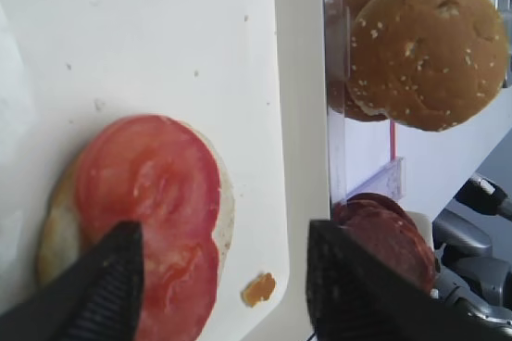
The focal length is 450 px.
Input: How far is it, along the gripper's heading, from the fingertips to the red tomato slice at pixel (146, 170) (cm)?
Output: roughly 3.2cm
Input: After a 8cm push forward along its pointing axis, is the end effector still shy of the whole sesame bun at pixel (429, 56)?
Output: yes
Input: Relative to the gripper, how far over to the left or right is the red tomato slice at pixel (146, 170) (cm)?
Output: left 2.6cm
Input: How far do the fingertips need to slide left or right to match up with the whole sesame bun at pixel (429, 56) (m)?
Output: right 0.105m
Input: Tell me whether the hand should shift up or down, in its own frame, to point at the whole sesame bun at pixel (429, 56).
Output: up
